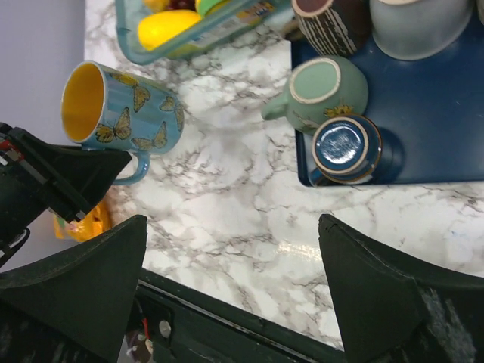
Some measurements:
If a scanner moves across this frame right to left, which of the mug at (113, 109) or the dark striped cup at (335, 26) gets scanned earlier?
the dark striped cup
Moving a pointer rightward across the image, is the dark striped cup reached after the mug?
yes
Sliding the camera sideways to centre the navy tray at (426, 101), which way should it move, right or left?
right
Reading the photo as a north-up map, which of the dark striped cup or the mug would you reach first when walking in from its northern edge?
the dark striped cup
